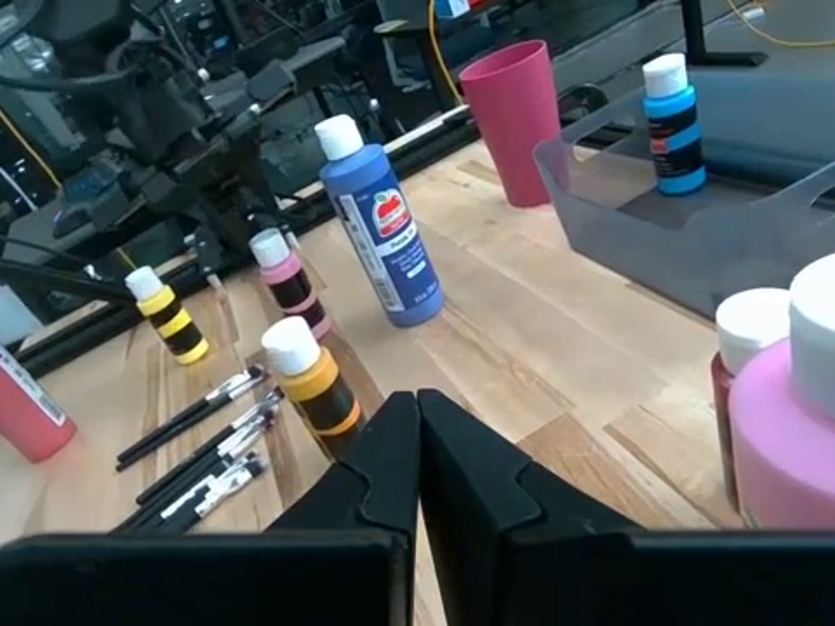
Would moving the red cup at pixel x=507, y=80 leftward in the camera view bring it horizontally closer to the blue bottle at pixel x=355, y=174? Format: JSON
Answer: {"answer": "yes"}
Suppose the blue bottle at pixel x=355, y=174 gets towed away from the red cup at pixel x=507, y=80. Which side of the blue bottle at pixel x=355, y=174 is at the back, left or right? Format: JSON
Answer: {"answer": "right"}
